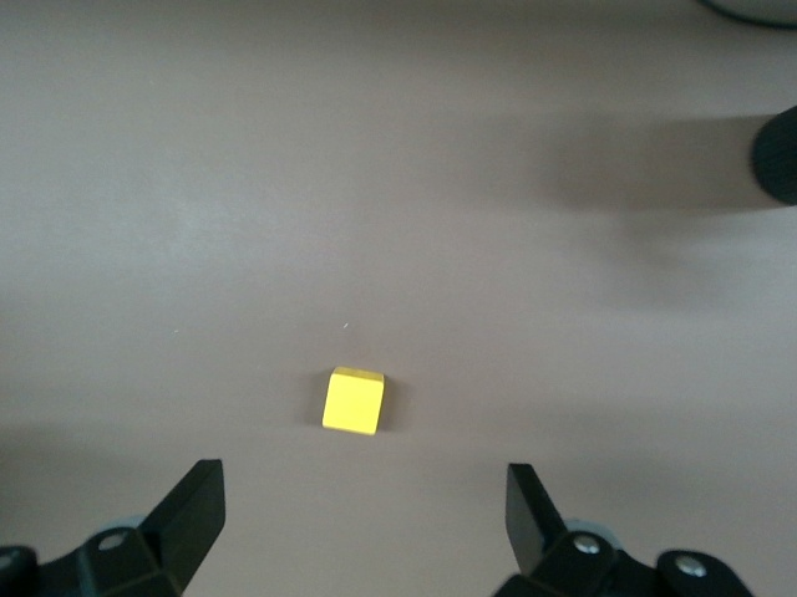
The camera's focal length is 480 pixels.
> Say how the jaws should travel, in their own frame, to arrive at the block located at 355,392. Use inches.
left by 1.1 / down by 2.2 / forward by 10.7
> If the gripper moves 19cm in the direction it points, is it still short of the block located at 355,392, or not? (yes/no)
Yes.
